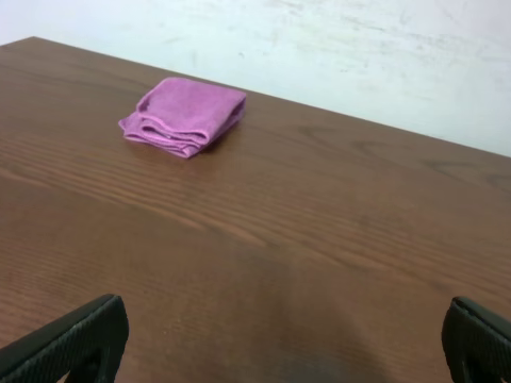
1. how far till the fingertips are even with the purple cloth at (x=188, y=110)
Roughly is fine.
37 cm
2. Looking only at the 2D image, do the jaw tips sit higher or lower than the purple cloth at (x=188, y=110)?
lower
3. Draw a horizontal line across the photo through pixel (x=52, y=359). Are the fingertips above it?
yes
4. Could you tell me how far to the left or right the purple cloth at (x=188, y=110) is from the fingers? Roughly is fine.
12 cm left
